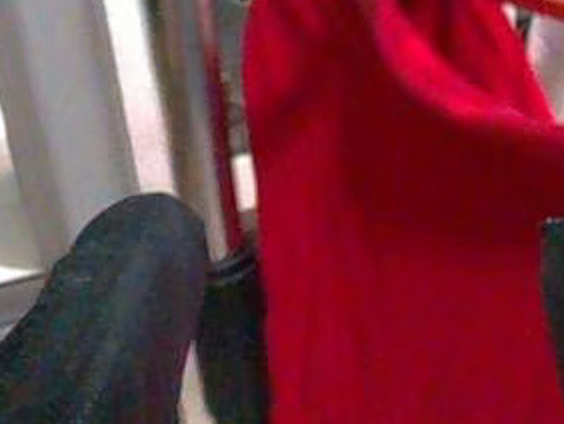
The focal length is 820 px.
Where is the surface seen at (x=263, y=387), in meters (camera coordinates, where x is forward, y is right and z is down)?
(0.343, -0.007, 0.072)

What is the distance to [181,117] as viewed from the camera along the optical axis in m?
0.277

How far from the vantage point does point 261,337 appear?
330 mm

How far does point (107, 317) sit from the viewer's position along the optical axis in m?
0.074

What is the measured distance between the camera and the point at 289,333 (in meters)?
0.333

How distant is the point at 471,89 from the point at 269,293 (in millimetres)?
113

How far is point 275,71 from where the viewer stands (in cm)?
32.2

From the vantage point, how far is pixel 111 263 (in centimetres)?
8.3

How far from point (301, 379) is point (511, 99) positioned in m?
0.141

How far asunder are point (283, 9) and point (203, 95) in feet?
0.216

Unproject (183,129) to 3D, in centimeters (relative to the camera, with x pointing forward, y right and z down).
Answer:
(27.9, -3.3, -2.8)

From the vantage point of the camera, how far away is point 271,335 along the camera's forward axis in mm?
332

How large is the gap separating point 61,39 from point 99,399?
39.41 inches

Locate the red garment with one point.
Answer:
(499, 361)

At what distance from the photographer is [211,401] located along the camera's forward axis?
1.164ft
